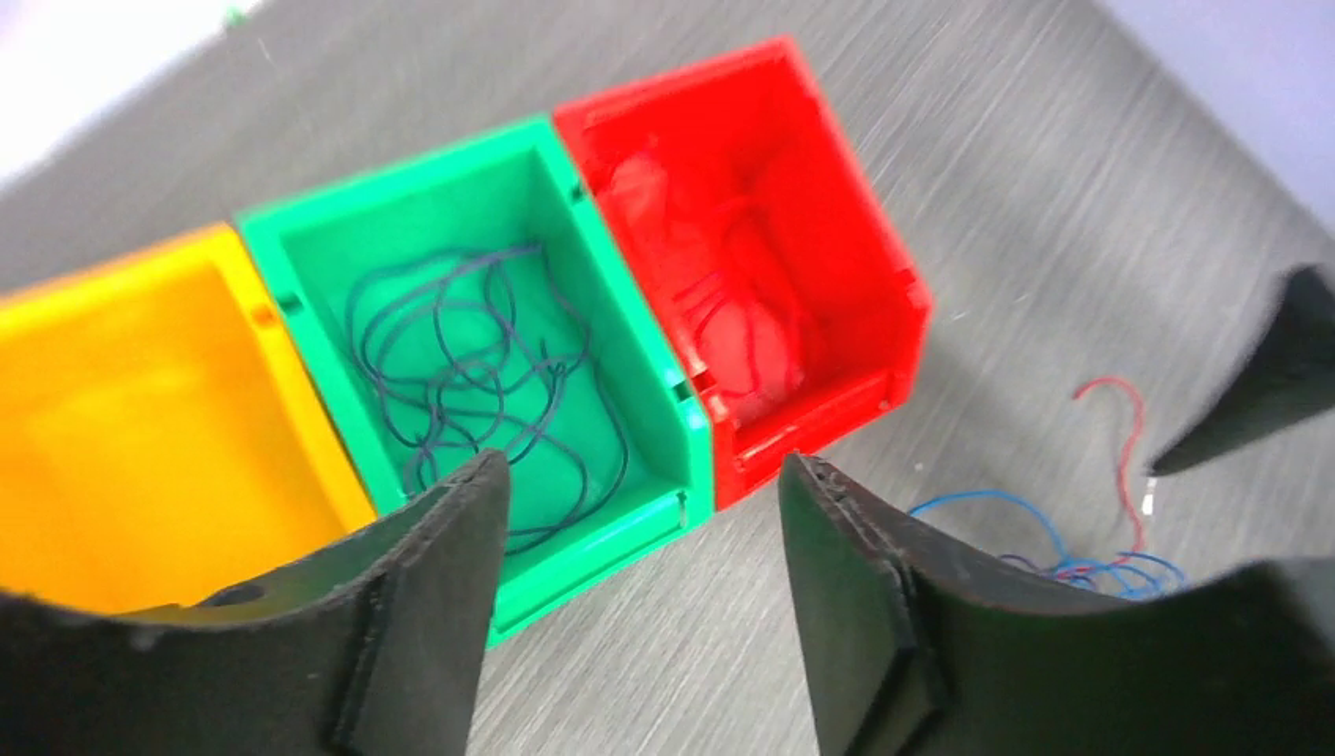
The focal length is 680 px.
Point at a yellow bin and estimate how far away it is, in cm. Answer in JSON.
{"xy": [178, 479], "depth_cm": 28.1}
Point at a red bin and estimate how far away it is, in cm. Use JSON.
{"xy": [762, 248], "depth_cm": 37.2}
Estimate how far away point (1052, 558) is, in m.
0.392
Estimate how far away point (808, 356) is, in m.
0.369
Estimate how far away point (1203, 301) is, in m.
0.460
